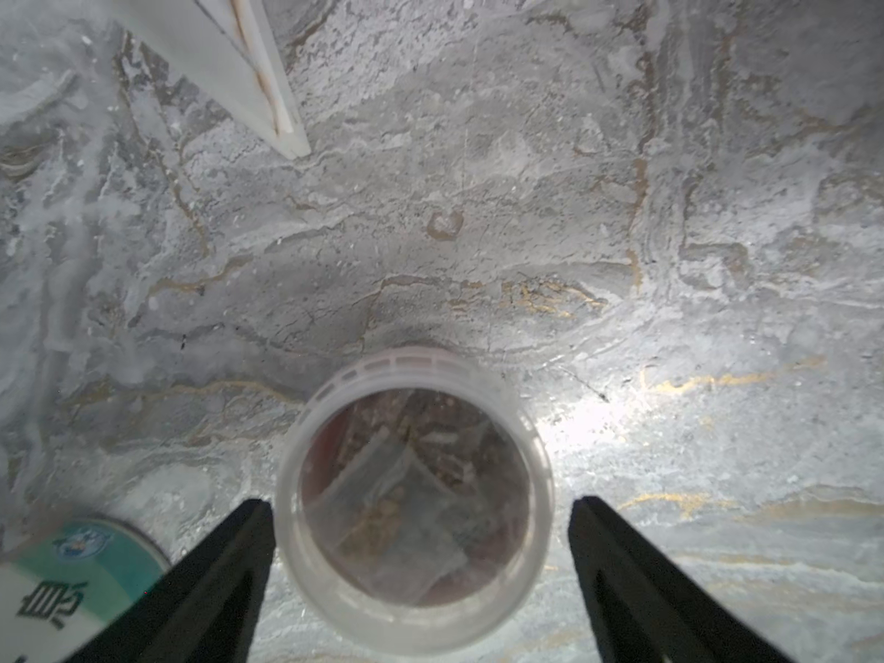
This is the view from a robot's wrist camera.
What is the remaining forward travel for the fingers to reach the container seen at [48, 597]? 0.009 metres
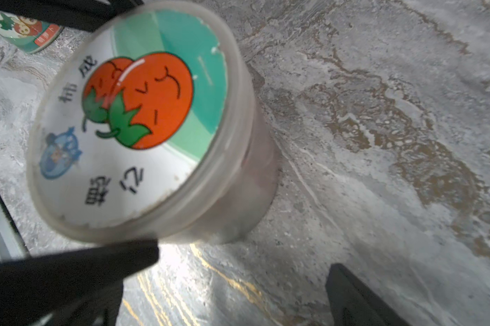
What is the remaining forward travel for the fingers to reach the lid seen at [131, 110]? 0.012 metres
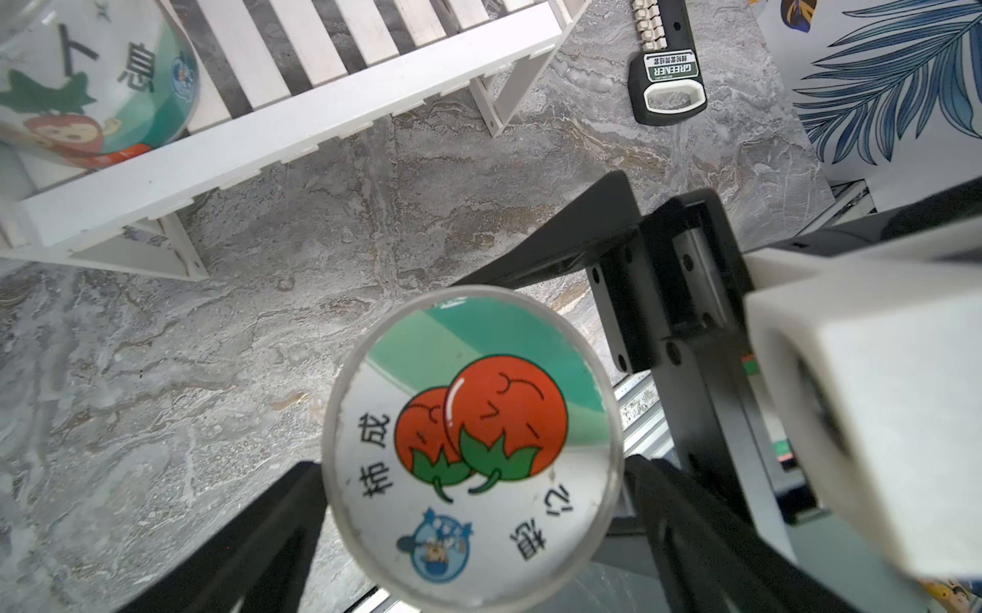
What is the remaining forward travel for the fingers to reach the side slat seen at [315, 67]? 0.147 metres
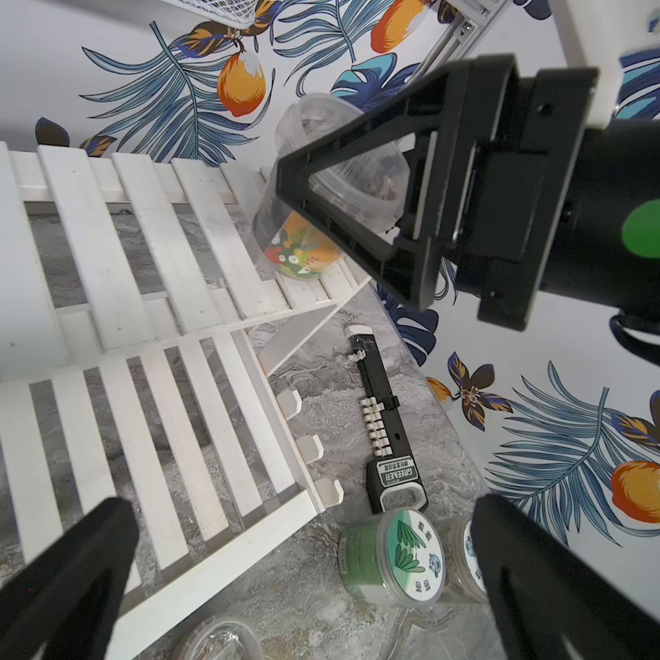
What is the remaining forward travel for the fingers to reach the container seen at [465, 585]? 0.179 metres
